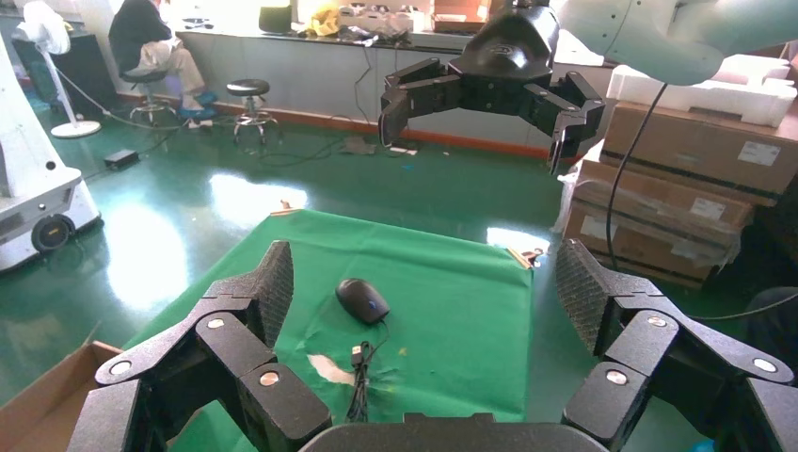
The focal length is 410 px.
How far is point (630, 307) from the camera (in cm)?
11.1
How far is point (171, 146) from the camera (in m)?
2.75
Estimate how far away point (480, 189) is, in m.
2.40
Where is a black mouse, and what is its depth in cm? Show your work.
Pixel: (363, 298)
Edges: (342, 281), (381, 321)
Span in pixels = sqrt((381 - 342)**2 + (321 - 281)**2) = 56 px
Physical span ~ 9.6 cm
Distance = focal length * physical span / span in pixels = 410 * 9.6 / 56 = 70.3 cm
